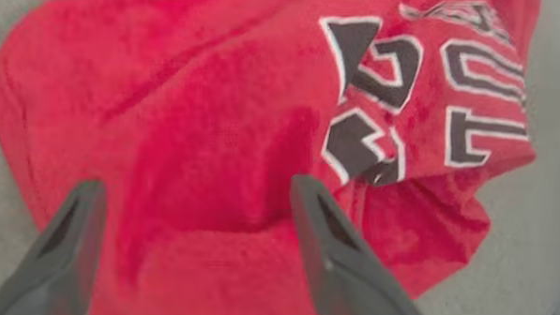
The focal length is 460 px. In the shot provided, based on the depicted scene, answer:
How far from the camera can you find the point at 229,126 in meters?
0.169

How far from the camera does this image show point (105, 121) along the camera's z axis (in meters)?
0.171

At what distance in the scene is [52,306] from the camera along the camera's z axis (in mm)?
71

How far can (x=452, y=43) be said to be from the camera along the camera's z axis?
9.24 inches

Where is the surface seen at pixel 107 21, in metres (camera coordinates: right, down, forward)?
(-0.074, -0.059, 0.187)

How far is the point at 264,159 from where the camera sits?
17.0 cm

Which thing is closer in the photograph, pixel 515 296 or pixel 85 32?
pixel 85 32

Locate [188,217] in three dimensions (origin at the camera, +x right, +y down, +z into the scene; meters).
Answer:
(-0.034, 0.022, 0.166)

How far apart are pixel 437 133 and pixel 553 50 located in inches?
11.21

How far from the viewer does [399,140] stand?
21.3 centimetres

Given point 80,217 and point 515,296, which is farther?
point 515,296

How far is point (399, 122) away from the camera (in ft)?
0.710

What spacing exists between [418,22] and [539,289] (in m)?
0.207

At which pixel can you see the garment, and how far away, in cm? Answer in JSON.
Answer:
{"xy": [218, 98], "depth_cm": 17.1}

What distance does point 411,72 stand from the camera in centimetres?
22.1

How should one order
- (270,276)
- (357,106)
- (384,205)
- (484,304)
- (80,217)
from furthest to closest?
1. (484,304)
2. (384,205)
3. (357,106)
4. (270,276)
5. (80,217)

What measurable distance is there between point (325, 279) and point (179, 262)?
8.8cm

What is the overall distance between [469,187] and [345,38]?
0.101 m
